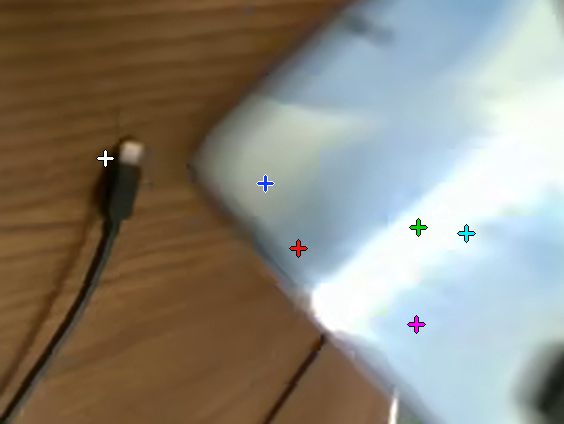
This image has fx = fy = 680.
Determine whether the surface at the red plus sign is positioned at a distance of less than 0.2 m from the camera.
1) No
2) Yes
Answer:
2) Yes
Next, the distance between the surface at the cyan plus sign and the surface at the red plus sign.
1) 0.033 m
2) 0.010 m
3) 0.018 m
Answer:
1) 0.033 m
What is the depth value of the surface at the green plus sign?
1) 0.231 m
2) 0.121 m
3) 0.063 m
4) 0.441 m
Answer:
2) 0.121 m
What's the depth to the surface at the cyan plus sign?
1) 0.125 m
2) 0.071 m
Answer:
1) 0.125 m
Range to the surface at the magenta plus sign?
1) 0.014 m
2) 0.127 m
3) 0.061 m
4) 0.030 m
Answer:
2) 0.127 m
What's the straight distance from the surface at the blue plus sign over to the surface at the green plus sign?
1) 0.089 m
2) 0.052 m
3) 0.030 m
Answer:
3) 0.030 m
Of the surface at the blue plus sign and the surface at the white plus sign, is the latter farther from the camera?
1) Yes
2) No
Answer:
1) Yes
